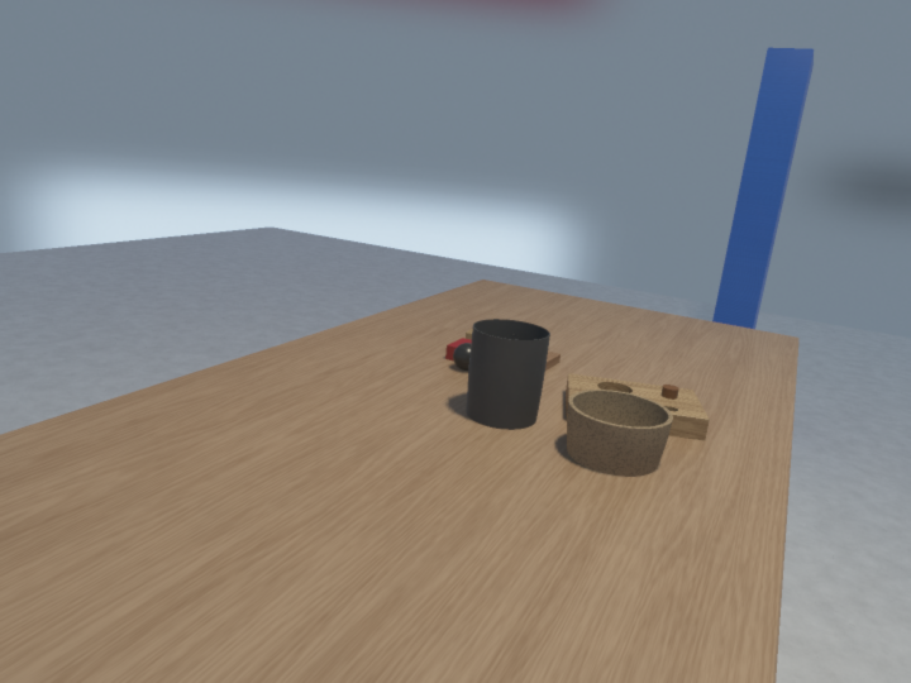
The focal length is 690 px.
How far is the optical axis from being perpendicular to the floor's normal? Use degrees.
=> 16
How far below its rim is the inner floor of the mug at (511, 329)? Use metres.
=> 0.11
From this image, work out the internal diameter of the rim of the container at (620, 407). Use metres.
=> 0.11
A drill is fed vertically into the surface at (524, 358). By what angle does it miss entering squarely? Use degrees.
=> 90
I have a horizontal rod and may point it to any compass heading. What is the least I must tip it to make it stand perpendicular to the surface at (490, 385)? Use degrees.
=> 1
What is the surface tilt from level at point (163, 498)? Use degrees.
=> 0
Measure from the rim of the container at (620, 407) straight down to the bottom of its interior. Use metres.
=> 0.05
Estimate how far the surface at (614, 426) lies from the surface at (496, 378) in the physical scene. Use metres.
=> 0.16
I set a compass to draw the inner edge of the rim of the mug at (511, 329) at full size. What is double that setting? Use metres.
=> 0.10
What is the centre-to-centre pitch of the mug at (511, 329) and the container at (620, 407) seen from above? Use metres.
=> 0.16
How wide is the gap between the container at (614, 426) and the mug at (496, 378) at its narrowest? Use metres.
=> 0.05
